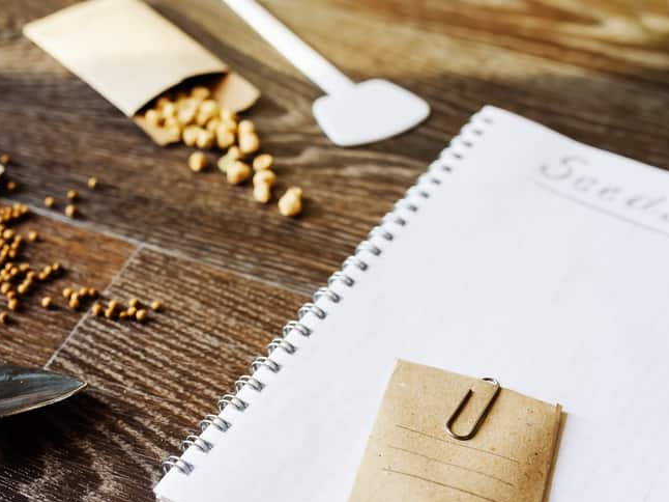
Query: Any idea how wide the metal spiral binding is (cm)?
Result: 1.0 centimetres.
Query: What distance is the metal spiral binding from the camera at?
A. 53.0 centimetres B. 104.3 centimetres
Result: A. 53.0 centimetres
